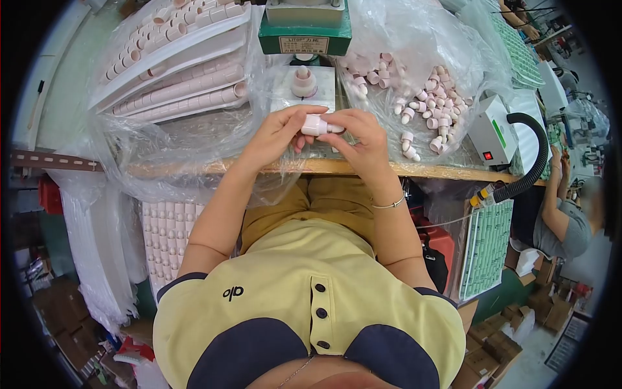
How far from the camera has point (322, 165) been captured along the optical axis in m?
0.38

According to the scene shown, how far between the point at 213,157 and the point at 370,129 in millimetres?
292

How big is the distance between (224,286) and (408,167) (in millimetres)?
394

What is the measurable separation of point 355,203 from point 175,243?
51.7 centimetres

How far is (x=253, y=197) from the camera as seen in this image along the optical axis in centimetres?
43.7

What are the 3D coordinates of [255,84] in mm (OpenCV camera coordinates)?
(-109, -194, 311)

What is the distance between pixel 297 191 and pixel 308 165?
13.1cm

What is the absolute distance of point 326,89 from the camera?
34.6 cm

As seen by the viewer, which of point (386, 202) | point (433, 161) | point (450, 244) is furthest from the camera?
point (450, 244)

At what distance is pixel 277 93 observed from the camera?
343mm

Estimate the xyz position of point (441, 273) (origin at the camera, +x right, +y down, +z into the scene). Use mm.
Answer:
(460, 296, 572)

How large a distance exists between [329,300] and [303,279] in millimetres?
42

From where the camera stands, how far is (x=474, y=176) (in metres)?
0.40

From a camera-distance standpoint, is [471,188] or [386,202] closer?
[386,202]

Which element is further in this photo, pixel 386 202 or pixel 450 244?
pixel 450 244

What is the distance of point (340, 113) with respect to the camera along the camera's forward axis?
257mm

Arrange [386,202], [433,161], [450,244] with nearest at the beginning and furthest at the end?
[386,202]
[433,161]
[450,244]

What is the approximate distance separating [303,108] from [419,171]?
0.927 feet

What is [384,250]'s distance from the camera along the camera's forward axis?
0.34 meters

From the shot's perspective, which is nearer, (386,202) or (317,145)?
(386,202)

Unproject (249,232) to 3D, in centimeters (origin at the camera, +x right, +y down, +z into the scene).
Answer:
(-16.5, 10.1, 47.3)

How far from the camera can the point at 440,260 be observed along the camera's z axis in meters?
0.58

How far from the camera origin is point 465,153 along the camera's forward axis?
0.42 metres
